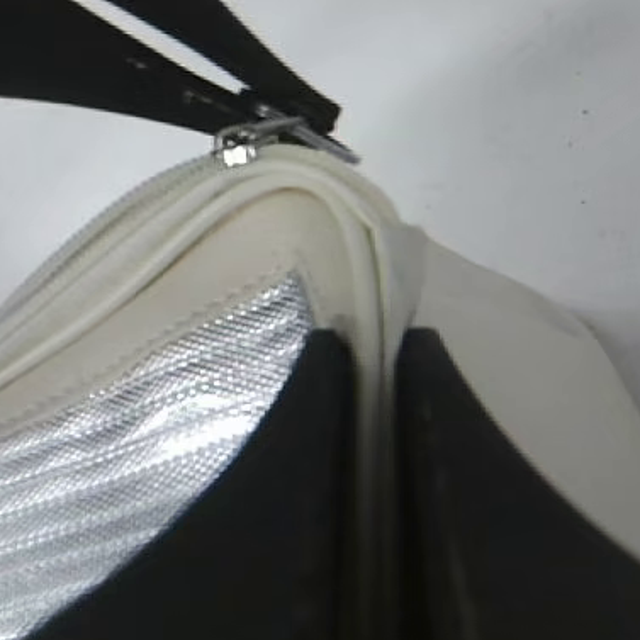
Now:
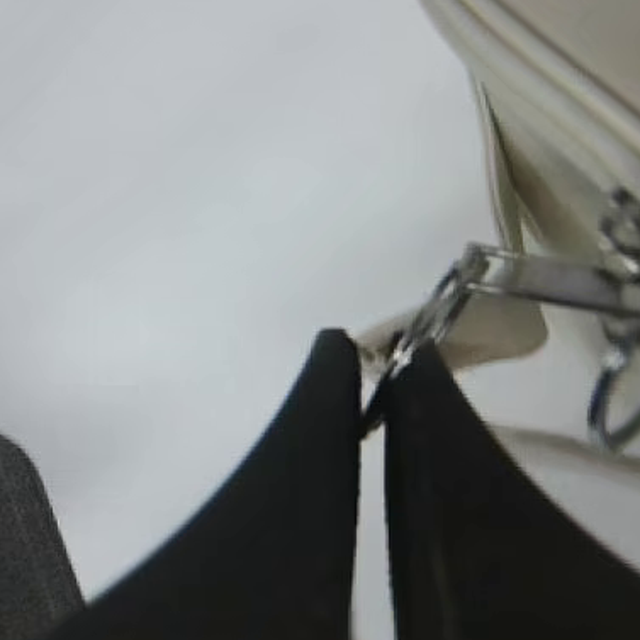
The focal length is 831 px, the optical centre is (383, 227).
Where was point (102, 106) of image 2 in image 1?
[42, 246]
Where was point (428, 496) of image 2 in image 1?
on the gripper
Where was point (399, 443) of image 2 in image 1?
on the gripper
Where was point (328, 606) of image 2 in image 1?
on the gripper
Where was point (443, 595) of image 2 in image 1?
on the gripper
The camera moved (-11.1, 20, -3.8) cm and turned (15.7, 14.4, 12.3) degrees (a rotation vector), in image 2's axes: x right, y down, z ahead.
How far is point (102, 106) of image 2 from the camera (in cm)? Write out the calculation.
Match in image 1: (42, 246)
Lens distortion: small
Corrected for the turn = (42, 246) rotated by (-15.7, -14.4, -12.3) degrees = (-226, 620)
Shift in y = 620 - 106 = 514 px
Pixels from centre = 620 - 227 = 393 px
Depth = (focal length · move down - pixels from centre · move ahead) / shift = (831 · 20 - 393 · (-3.8)) / 514 = (16620 - (-1493.4)) / 514 = 18113.4 / 514 = 35.2 cm
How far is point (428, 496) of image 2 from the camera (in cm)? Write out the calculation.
Match in image 1: it moves with the camera, so can't triangulate
Estimated depth ≈ 7.8 cm
